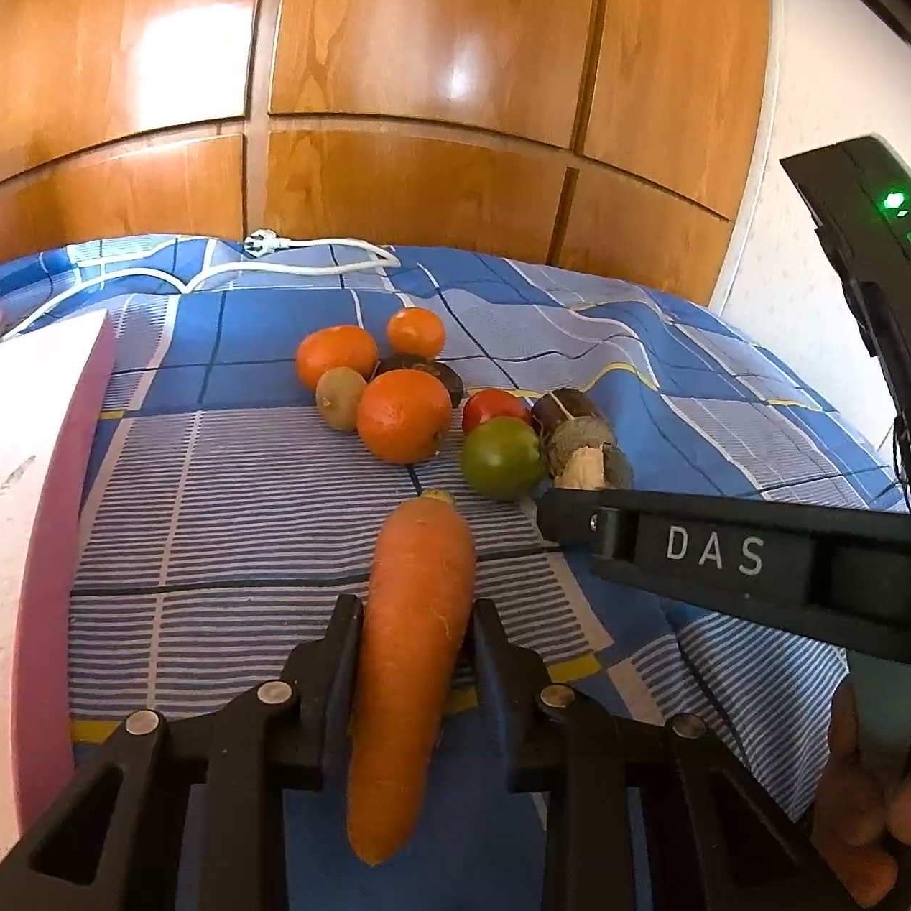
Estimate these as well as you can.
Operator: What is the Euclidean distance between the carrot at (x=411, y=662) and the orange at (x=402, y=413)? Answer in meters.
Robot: Approx. 0.099 meters.
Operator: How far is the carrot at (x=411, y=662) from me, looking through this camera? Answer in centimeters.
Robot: Approx. 9.8 centimeters.
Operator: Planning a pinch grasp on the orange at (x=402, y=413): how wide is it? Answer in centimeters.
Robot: Approx. 3.8 centimeters.
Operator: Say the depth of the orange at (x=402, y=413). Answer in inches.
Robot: Approx. 6.6 inches.
